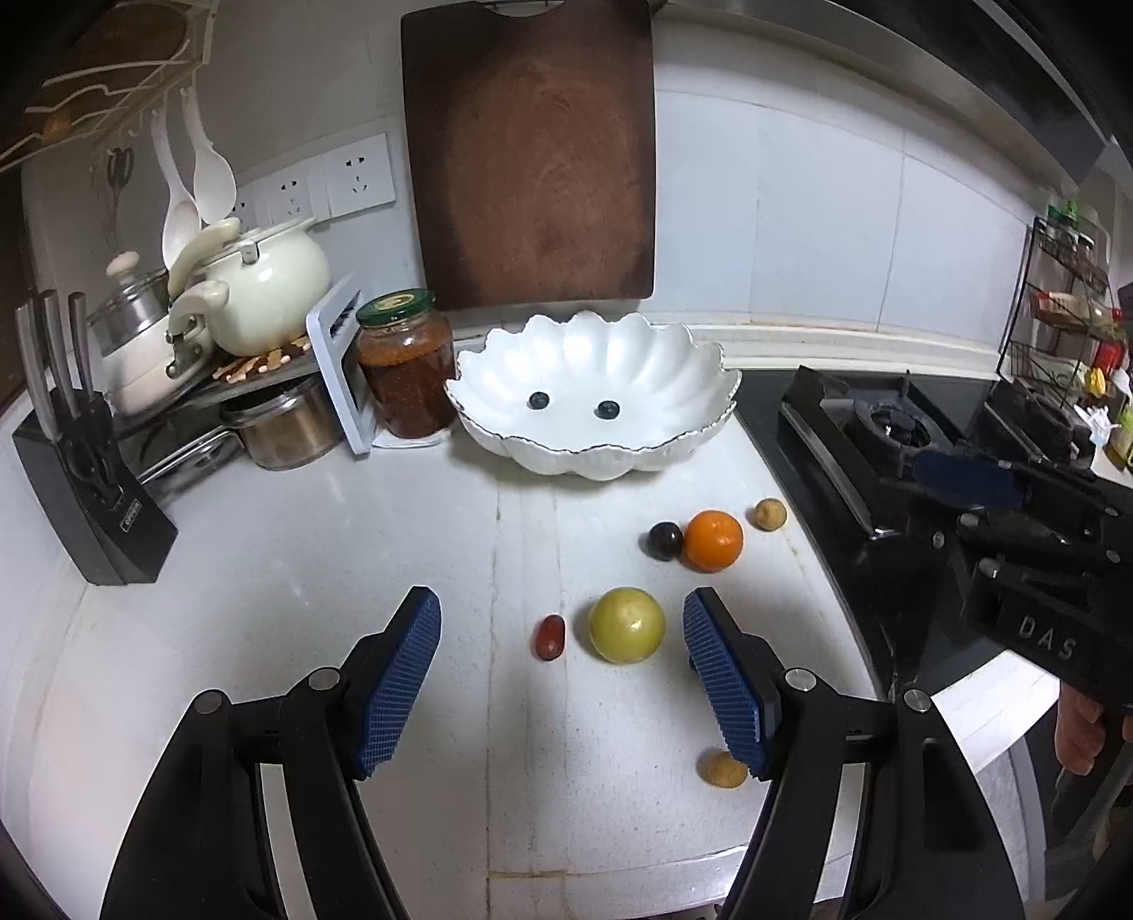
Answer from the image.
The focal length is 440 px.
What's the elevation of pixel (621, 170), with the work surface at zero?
It's 25.1 cm up.
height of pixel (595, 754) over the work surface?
It's 0.0 cm up.
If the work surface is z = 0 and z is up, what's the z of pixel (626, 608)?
Its height is 4.3 cm.
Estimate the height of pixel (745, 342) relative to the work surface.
Its height is 2.1 cm.
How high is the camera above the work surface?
The camera is at 26.2 cm.
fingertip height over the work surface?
The tips are 14.8 cm up.
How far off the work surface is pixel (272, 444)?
It's 4.1 cm up.
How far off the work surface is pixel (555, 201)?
Its height is 21.7 cm.
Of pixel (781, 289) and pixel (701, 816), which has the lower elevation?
Pixel (701, 816) is lower.
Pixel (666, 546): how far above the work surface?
It's 1.6 cm up.
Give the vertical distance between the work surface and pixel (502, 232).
It's 18.6 cm up.
